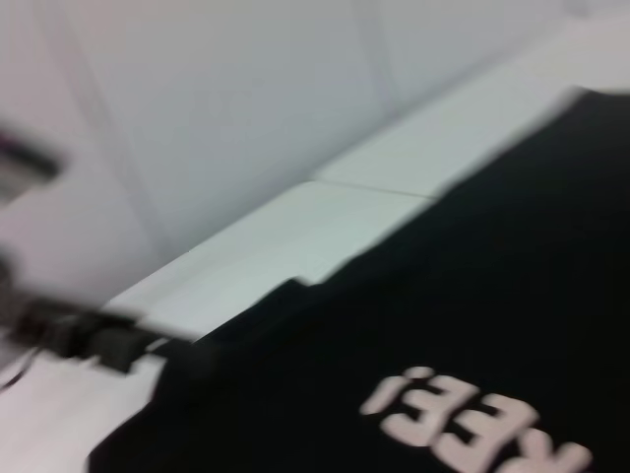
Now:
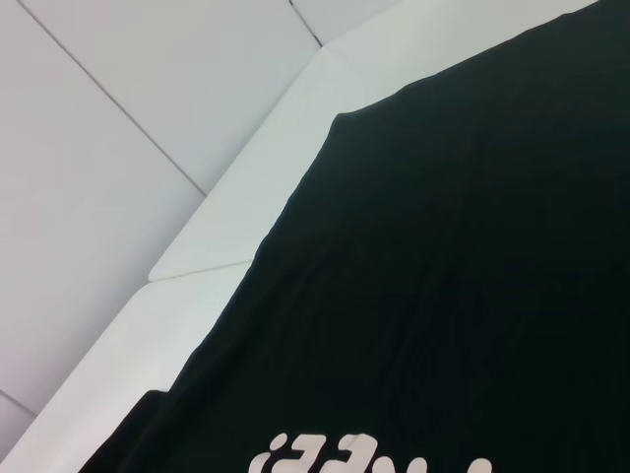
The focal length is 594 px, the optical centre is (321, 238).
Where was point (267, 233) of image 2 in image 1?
[454, 176]
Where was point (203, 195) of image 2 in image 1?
[386, 119]
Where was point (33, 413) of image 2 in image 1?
[175, 254]
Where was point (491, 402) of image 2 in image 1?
out of view
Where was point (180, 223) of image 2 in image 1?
[356, 137]
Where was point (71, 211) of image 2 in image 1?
[270, 88]
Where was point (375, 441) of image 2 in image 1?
[536, 414]
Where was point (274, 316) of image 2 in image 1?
[444, 256]
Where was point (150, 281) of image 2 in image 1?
[314, 179]
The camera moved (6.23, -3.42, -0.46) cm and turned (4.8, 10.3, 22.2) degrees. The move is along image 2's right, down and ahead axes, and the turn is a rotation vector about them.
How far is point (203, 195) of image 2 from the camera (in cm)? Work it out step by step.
Match in image 1: (386, 119)
Lens distortion: small
Corrected for the turn = (386, 119) rotated by (-4.8, -10.3, -22.2) degrees = (242, 174)
Shift in x = 242 - 203 = 39 px
Pixels from centre = 242 - 321 = -79 px
Depth = (focal length * move right - pixels from centre * move ahead) / shift = (594 * 6.23 - (-79) * (-0.46)) / 39 = (3700.62 - 36.34) / 39 = 3664.28 / 39 = 94.0 cm
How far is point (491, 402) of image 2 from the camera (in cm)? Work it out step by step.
Match in image 1: out of view, so can't triangulate
Estimated depth: about 31.4 cm
